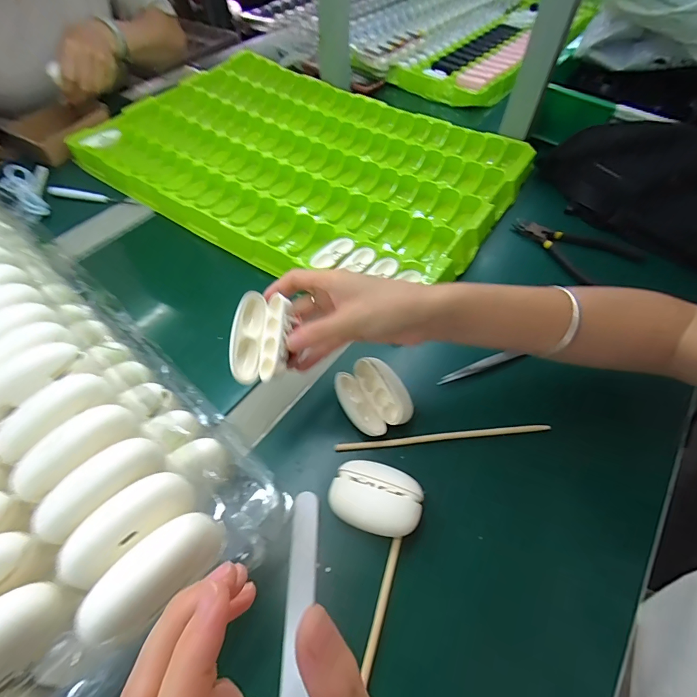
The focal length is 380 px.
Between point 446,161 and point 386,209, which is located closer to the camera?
point 386,209

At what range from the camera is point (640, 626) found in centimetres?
26.5

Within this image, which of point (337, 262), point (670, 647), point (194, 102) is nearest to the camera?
point (670, 647)

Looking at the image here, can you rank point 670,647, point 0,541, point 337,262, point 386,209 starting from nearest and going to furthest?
point 0,541 → point 670,647 → point 337,262 → point 386,209

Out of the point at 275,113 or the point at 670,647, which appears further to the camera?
the point at 275,113

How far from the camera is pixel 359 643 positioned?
0.257 m

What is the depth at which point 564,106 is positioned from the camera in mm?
569

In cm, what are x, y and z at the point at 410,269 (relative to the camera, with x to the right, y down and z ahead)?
(7.0, -8.9, 43.1)

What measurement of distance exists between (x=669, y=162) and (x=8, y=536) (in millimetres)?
694

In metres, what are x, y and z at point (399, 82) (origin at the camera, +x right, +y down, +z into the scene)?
(0.098, -0.513, 0.737)

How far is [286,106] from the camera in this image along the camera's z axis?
0.661 meters

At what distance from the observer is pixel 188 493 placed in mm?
221

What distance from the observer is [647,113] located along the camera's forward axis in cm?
52.8

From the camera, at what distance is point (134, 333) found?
1.218 ft

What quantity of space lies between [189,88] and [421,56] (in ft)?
1.510

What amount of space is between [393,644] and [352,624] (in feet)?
0.300

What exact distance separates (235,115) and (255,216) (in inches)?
9.84

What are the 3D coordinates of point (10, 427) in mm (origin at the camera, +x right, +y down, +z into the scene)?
(-205, 48, 232)

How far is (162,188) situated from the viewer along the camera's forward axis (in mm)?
509

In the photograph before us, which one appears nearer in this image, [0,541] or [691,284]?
[0,541]

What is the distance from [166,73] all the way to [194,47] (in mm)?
1192

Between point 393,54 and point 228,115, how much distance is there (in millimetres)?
333

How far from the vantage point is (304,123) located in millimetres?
665
